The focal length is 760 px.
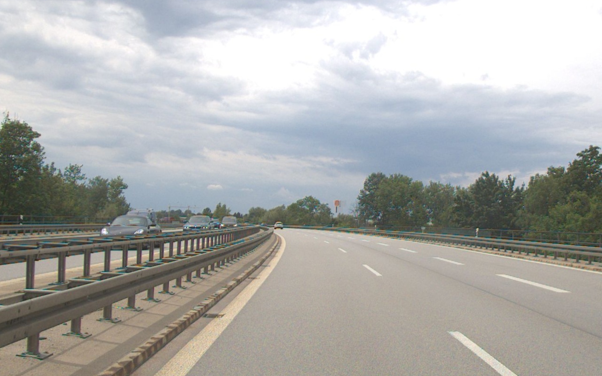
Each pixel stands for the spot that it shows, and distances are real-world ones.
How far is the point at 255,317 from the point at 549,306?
17.9 ft

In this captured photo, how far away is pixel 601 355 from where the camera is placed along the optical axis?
27.8 ft

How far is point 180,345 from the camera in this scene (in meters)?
9.33

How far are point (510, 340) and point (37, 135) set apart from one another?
222 ft

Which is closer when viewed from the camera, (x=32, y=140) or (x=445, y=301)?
(x=445, y=301)

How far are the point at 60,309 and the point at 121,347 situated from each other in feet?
4.43

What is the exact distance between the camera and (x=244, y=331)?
10446 millimetres

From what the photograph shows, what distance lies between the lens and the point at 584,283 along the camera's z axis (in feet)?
60.6

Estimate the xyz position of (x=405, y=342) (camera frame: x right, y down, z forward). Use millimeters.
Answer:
(1307, 1841, 9388)

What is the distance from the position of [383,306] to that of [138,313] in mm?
4688

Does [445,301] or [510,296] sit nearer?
[445,301]

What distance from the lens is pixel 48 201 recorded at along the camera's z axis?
72.1 m

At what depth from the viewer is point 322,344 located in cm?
927

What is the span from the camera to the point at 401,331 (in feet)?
34.5

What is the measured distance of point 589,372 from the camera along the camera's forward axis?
292 inches

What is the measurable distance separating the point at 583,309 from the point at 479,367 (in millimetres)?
6143

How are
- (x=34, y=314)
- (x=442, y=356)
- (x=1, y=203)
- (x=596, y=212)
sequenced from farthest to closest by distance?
1. (x=1, y=203)
2. (x=596, y=212)
3. (x=442, y=356)
4. (x=34, y=314)

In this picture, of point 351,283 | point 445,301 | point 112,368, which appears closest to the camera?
point 112,368

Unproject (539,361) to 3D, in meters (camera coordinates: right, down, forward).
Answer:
(2.56, 1.78, 8.00)

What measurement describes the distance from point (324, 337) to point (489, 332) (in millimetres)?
2308

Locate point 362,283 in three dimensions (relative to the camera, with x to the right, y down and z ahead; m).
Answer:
(1.52, 2.26, 18.78)

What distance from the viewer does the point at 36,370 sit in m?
6.76
